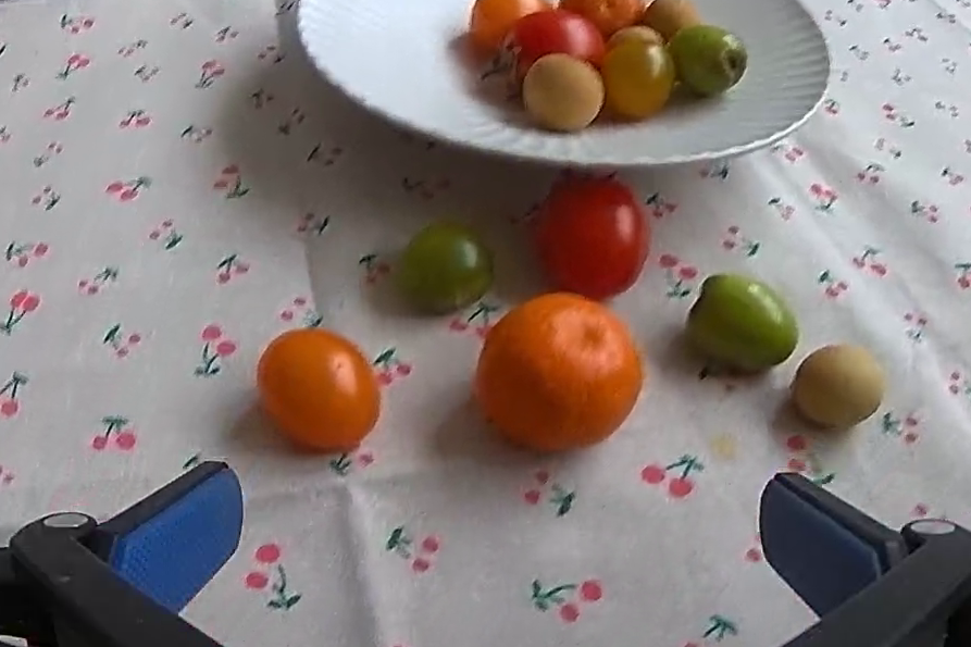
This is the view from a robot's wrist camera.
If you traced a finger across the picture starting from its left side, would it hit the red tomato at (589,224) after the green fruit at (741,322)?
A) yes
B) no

B) no

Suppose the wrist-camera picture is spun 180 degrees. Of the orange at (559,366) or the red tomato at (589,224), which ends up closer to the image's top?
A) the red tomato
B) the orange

B) the orange

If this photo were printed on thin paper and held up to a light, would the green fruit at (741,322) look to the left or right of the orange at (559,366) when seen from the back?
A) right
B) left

B) left

